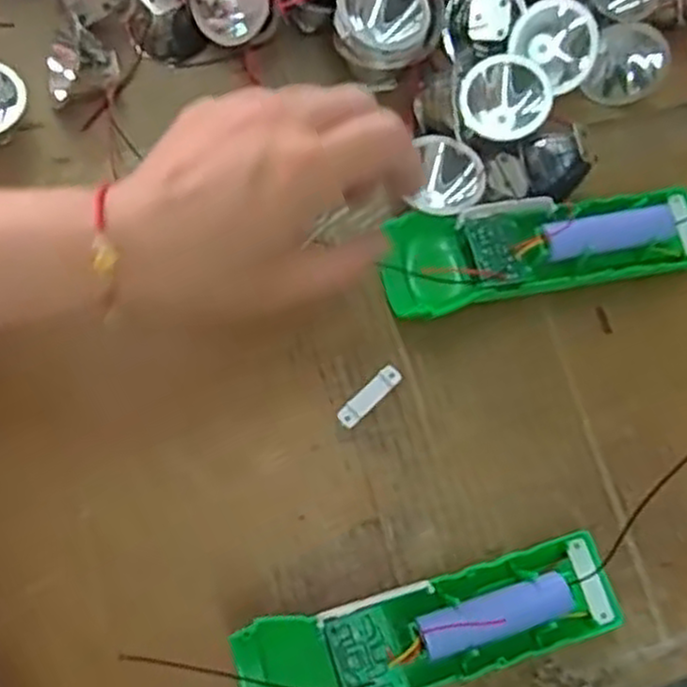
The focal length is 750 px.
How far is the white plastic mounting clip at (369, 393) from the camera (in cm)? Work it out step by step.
Endpoints: (340, 425), (398, 369)
Physical size: about 3.8 cm
Size in pixels = sqrt((398 - 340)^2 + (425 - 369)^2) = 81 px
Distance from the camera = focal length * physical size / size in pixels = 750 * 3.8 / 81 = 35.2 cm
